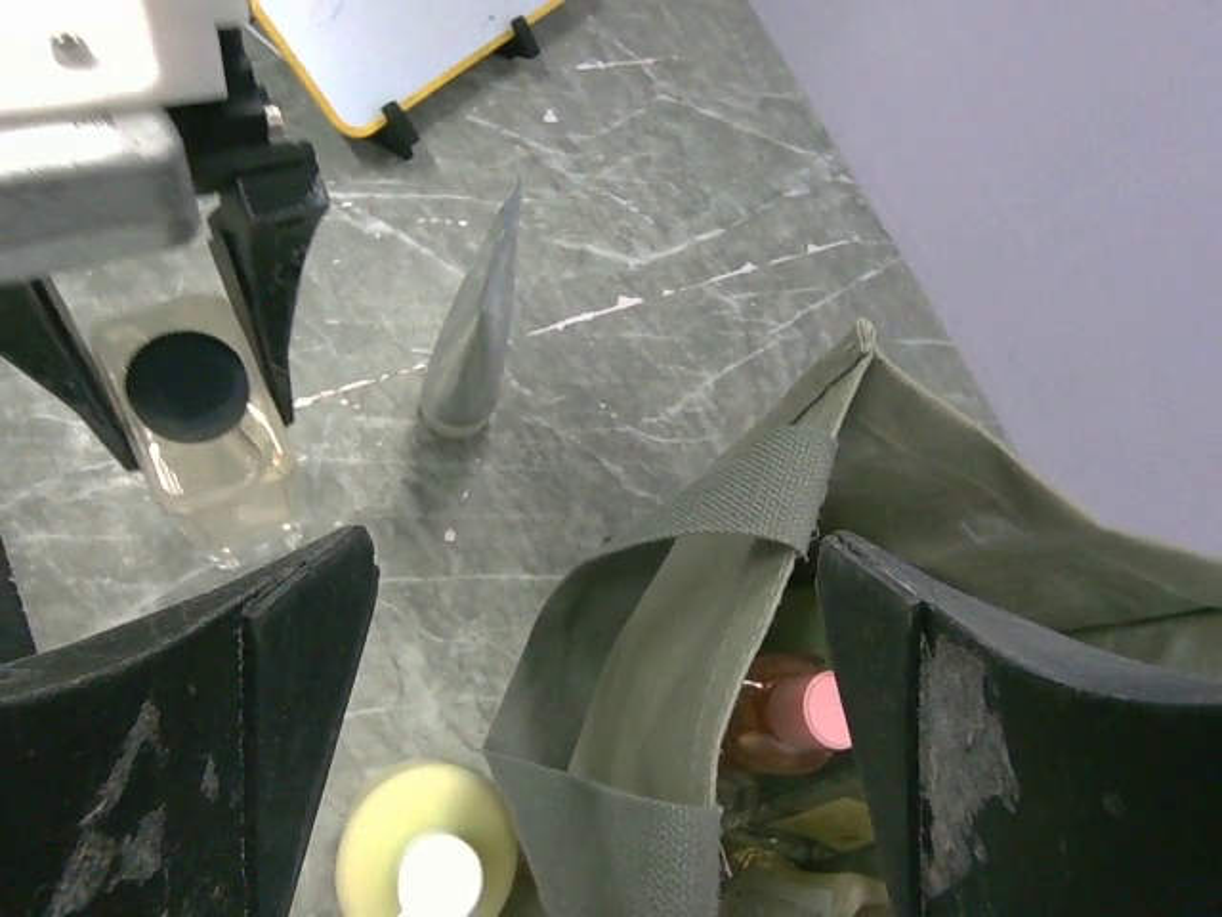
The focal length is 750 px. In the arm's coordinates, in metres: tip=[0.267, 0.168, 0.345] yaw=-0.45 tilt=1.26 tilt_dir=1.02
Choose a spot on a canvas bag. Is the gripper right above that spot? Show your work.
Canvas bag: pixel (631, 820)
Where the gripper would land: (450, 669)
Offset right in the image ~ 0.030 m
Offset up in the image ~ -0.059 m
Image right, in the arm's axes = (cos(yaw), sin(yaw)) = (cos(-0.45), sin(-0.45)) = (0.900, -0.435)
Image up, in the arm's axes = (-sin(yaw), cos(yaw)) = (0.435, 0.900)
Move = offset right * image right + offset up * image up = 0.030 * (0.900, -0.435) + (-0.059) * (0.435, 0.900) = (0.001, -0.066) m
Goal = tip + move = (0.267, 0.168) + (0.001, -0.066) = (0.268, 0.102) m
Distance to move = sqrt(0.001**2 + (-0.066)**2) = 0.066 m
Lined up (within 0.02 m)? 0.066 >= 0.02, so no
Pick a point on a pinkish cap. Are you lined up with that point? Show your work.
Pinkish cap: pixel (808, 721)
Where the gripper would land: (450, 669)
Offset right in the image ~ 0.125 m
Offset up in the image ~ -0.032 m
Image right, in the arm's axes = (cos(yaw), sin(yaw)) = (cos(-0.45), sin(-0.45)) = (0.900, -0.435)
Image up, in the arm's axes = (-sin(yaw), cos(yaw)) = (0.435, 0.900)
Move = offset right * image right + offset up * image up = 0.125 * (0.900, -0.435) + (-0.032) * (0.435, 0.900) = (0.099, -0.083) m
Goal = tip + move = (0.267, 0.168) + (0.099, -0.083) = (0.366, 0.085) m
Distance to move = sqrt(0.099**2 + (-0.083)**2) = 0.129 m
Lined up (within 0.02 m)? 0.129 >= 0.02, so no
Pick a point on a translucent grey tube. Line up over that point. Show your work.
Translucent grey tube: pixel (461, 392)
Where the gripper would land: (450, 669)
Offset right in the image ~ -0.015 m
Offset up in the image ~ 0.147 m
Image right, in the arm's axes = (cos(yaw), sin(yaw)) = (cos(-0.45), sin(-0.45)) = (0.900, -0.435)
Image up, in the arm's axes = (-sin(yaw), cos(yaw)) = (0.435, 0.900)
Move = offset right * image right + offset up * image up = -0.015 * (0.900, -0.435) + 0.147 * (0.435, 0.900) = (0.050, 0.139) m
Goal = tip + move = (0.267, 0.168) + (0.050, 0.139) = (0.317, 0.307) m
Distance to move = sqrt(0.050**2 + 0.139**2) = 0.148 m
Lined up before the move (within 0.02 m)? 0.148 >= 0.02, so no
